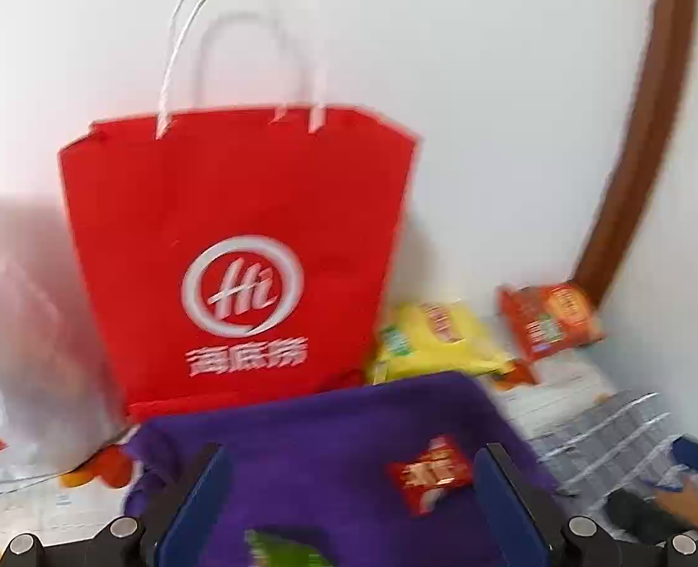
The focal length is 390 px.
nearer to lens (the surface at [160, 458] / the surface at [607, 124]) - the surface at [160, 458]
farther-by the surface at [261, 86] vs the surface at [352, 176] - 45 mm
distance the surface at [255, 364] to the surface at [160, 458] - 116 mm
